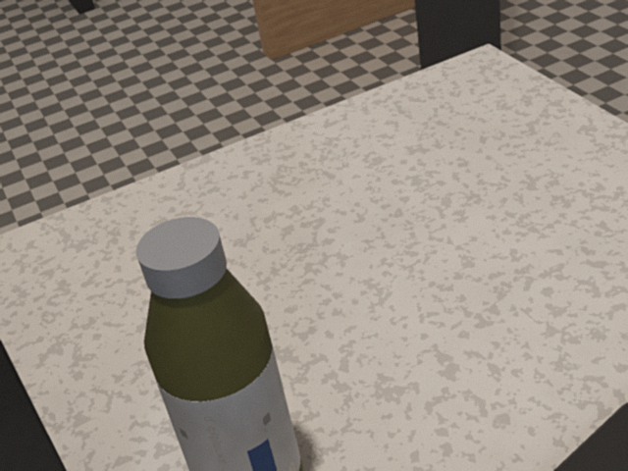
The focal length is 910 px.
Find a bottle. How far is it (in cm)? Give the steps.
Location: (213, 354)
Edges: (151, 366), (270, 336)
Apparent size = sqrt((270 - 151)^2 + (366 - 336)^2) = 123 px
Actual size: about 4.6 cm
Distance from the camera = focal length * actual size / apparent size = 910 * 4.6 / 123 = 34.0 cm
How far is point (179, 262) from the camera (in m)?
0.312
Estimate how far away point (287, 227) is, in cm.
55.6
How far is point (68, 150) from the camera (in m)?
2.168
